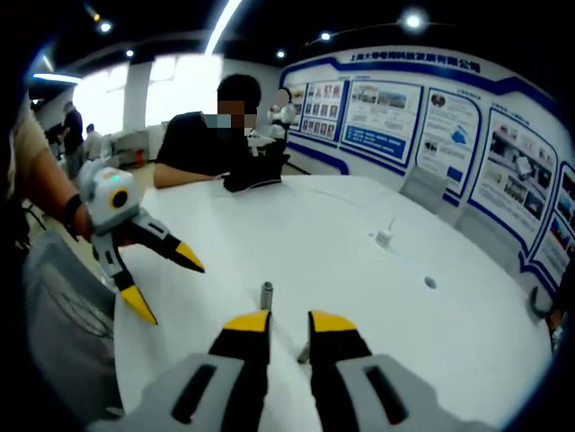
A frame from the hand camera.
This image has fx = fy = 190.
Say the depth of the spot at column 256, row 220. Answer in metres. 0.466 metres
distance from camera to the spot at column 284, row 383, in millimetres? 161 millimetres
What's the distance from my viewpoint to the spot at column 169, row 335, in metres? 0.180 metres
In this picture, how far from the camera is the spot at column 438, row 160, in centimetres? 146.9 centimetres
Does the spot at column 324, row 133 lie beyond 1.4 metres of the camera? Yes
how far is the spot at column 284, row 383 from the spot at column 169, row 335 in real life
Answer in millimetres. 160 millimetres
